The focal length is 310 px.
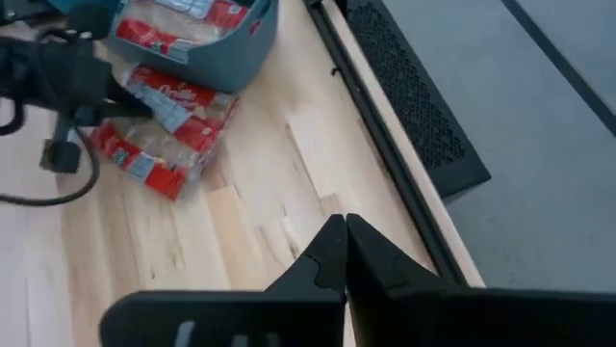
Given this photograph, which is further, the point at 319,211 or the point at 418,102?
the point at 418,102

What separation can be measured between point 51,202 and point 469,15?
1883 mm

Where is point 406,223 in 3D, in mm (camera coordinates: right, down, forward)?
(116, 57, 384)

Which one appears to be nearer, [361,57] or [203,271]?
[203,271]

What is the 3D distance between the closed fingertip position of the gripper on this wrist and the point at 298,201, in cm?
28.4

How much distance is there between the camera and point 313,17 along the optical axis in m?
0.485

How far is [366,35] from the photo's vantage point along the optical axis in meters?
0.832

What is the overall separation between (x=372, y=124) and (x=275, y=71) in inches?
6.48

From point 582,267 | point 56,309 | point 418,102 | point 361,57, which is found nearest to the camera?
point 56,309

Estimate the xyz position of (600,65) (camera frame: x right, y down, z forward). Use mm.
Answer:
(1390, -539, 1491)

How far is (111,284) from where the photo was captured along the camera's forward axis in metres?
0.355

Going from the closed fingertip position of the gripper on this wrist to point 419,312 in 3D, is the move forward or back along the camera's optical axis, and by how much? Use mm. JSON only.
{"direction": "back", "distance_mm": 63}

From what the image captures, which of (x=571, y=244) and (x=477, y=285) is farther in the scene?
(x=571, y=244)

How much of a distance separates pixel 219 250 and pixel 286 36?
330 mm

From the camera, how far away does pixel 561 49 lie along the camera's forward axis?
5.022 feet

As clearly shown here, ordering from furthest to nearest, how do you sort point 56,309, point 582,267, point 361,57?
point 582,267
point 361,57
point 56,309

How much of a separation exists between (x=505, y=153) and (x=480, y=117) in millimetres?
193

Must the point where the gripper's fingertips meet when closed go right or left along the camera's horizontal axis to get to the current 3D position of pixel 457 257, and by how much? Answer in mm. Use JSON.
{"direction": "right", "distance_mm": 157}

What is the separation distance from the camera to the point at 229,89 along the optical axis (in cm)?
41.8

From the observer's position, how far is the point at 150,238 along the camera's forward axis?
373 mm

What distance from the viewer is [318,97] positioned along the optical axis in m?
0.442

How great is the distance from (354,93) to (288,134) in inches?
4.26

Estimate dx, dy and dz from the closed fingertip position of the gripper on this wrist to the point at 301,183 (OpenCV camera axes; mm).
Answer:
(-24, -9, 290)

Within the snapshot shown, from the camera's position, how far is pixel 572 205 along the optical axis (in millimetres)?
1216

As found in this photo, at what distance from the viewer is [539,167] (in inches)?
50.28

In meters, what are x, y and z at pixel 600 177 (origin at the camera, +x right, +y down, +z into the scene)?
(1.176, 0.005, 1.260)

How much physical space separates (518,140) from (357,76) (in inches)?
47.47
